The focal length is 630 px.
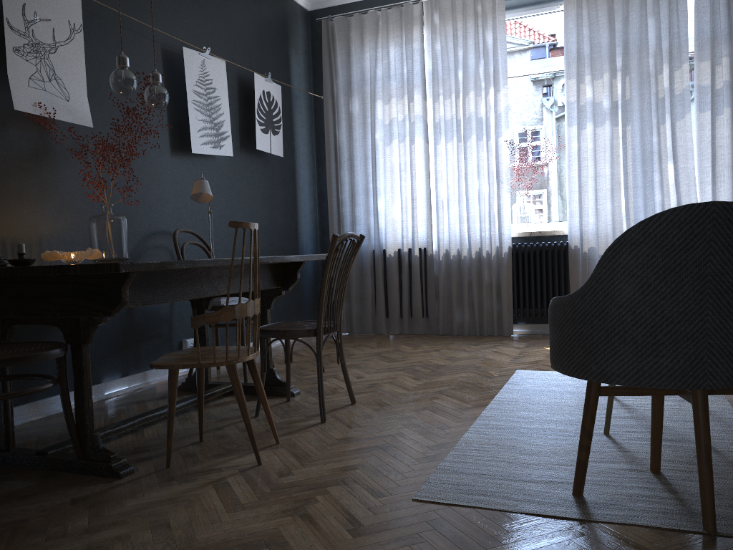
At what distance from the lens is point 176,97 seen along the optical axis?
13.3ft

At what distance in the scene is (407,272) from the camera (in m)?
5.44

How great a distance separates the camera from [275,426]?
2702 millimetres

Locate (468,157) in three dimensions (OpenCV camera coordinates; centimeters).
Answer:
(82, -103, 513)

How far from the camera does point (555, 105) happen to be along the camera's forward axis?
5264mm

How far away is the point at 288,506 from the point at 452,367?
2175 mm

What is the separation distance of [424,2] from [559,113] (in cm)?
144

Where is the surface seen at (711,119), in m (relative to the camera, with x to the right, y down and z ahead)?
(2.43, -1.17, 4.47)

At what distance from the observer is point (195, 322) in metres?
2.12

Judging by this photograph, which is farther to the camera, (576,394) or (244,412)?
(576,394)

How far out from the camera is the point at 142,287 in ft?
7.57

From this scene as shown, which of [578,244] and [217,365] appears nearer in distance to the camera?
[217,365]

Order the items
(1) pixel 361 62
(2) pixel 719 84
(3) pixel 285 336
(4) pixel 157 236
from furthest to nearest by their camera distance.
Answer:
1. (1) pixel 361 62
2. (2) pixel 719 84
3. (4) pixel 157 236
4. (3) pixel 285 336

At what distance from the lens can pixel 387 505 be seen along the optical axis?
182cm

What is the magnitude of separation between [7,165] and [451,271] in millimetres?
3332

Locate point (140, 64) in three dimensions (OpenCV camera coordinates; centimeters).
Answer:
(-134, -131, 376)

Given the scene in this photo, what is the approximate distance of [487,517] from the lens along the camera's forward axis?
5.60ft

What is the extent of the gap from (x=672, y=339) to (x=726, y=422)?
120 centimetres

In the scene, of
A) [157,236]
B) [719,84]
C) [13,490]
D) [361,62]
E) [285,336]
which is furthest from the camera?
[361,62]

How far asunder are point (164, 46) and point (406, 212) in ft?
7.69

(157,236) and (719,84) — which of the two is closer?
(157,236)

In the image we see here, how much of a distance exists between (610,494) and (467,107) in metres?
3.88

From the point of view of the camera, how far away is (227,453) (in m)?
2.35
